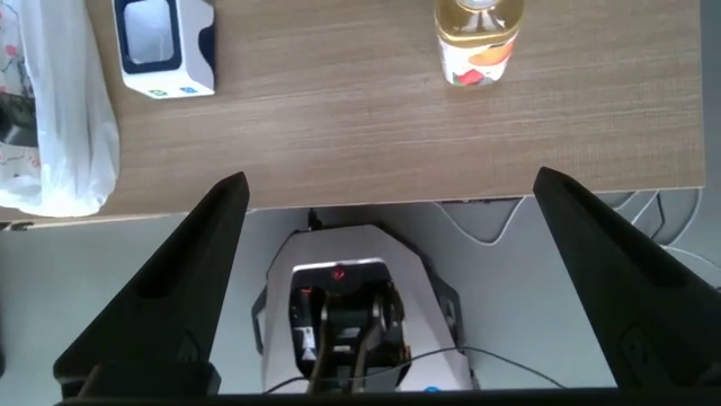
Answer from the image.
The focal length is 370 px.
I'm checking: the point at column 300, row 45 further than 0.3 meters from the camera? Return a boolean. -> true
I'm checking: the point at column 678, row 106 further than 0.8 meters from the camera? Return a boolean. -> false
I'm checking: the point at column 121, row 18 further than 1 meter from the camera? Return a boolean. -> false
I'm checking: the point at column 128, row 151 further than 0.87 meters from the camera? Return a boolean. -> false
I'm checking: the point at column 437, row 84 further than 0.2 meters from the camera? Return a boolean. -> true
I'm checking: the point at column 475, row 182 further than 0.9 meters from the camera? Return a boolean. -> false
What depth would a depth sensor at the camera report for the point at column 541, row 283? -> 1.072 meters
